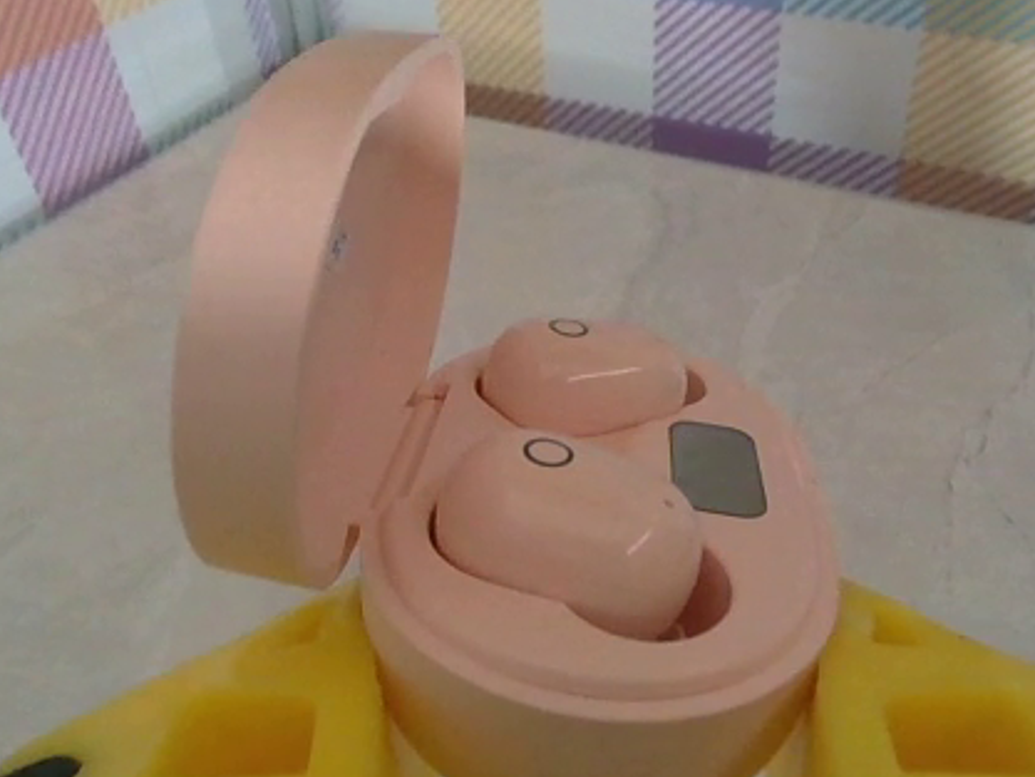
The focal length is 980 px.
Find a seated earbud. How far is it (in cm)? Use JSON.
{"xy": [544, 515], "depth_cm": 7.0}
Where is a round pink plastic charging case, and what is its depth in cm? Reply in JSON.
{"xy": [512, 706], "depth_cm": 6.4}
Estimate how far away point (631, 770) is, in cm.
6.6
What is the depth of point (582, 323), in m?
0.101
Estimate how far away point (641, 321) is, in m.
0.492
